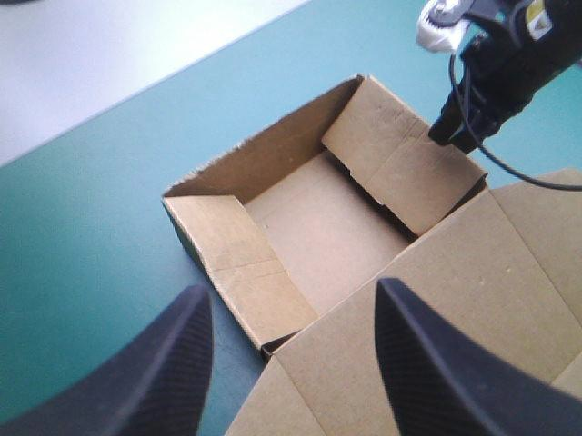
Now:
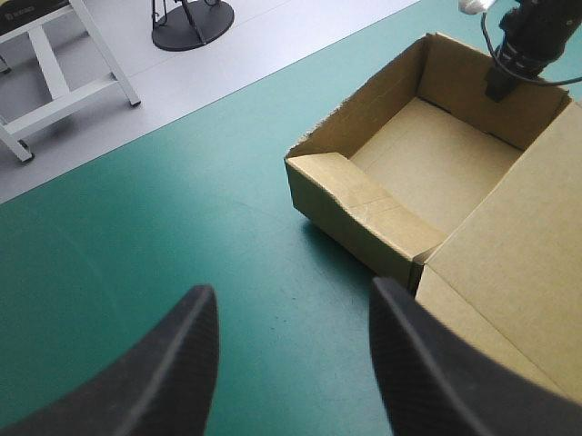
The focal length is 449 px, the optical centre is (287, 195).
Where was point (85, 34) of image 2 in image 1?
out of view
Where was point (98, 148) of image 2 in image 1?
out of view
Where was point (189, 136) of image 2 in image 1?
[37, 199]
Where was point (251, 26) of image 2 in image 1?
out of view
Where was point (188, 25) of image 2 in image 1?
out of view
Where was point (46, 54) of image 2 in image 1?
out of view
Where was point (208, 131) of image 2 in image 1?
[63, 190]
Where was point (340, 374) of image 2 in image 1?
out of view
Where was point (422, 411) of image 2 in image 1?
on the gripper
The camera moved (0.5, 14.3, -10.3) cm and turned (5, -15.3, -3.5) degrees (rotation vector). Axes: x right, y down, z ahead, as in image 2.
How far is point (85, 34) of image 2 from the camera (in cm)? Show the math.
Same point in image 1: out of view, so can't triangulate
Depth: about 264.9 cm
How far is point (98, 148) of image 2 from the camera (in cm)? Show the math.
Same point in image 1: out of view, so can't triangulate
Depth: about 198.3 cm
